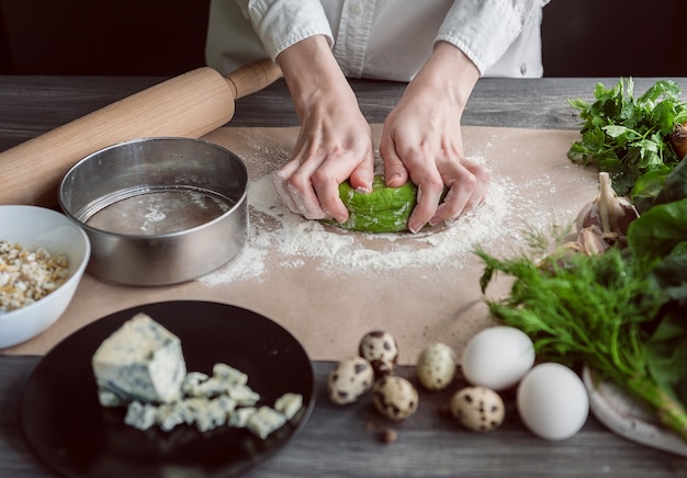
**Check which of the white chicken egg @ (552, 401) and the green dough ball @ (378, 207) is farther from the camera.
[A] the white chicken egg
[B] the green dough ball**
[B] the green dough ball

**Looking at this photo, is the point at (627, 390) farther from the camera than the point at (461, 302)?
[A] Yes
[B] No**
[B] No

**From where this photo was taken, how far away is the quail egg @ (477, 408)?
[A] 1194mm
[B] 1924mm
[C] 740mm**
[C] 740mm

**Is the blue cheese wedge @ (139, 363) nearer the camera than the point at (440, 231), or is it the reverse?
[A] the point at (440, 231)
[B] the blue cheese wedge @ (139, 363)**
[B] the blue cheese wedge @ (139, 363)

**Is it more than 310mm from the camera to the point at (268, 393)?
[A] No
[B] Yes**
[B] Yes

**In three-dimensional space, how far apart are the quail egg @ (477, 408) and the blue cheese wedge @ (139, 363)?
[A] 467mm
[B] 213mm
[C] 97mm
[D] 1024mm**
[B] 213mm

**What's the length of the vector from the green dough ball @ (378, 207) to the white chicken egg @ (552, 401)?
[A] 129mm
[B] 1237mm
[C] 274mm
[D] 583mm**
[C] 274mm

